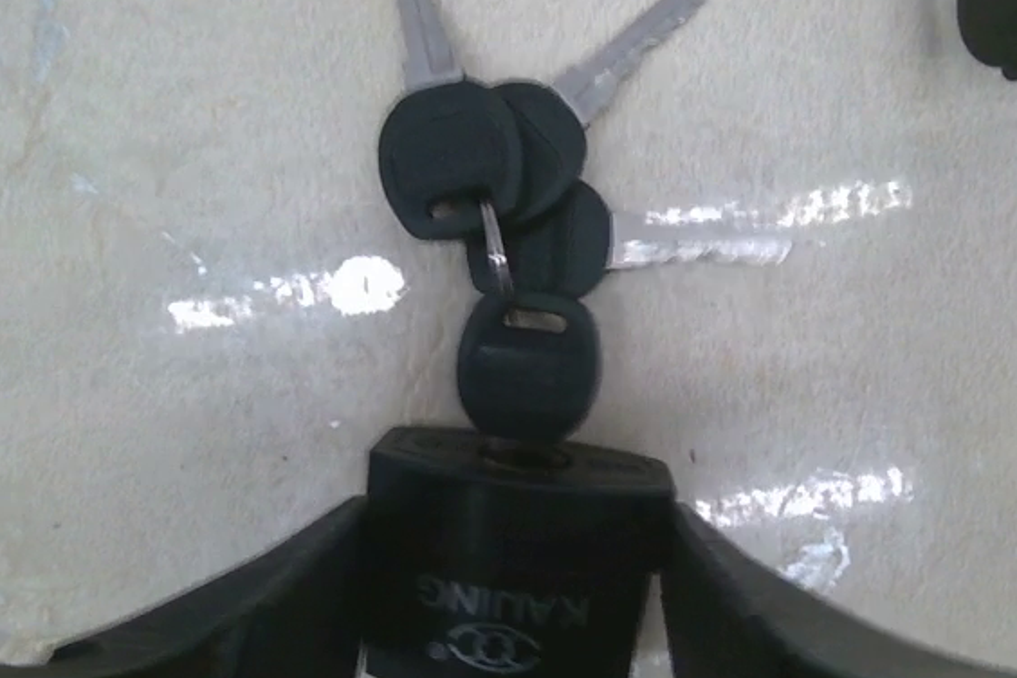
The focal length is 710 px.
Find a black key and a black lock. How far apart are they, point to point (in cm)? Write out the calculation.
Black key: pixel (531, 352), depth ≈ 12.7 cm
Black lock: pixel (514, 559), depth ≈ 12.1 cm
Difference across the image ≈ 3.6 cm
Depth difference = 12.7 - 12.1 = 0.6 cm
Total distance = √(difference across the image² + depth difference²) = √(3.6² + 0.6²) = 3.6 cm
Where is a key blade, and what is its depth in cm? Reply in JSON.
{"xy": [590, 83], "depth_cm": 13.6}
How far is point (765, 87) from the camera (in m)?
0.14
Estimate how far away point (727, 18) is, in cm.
13.4
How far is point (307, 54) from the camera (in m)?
0.14
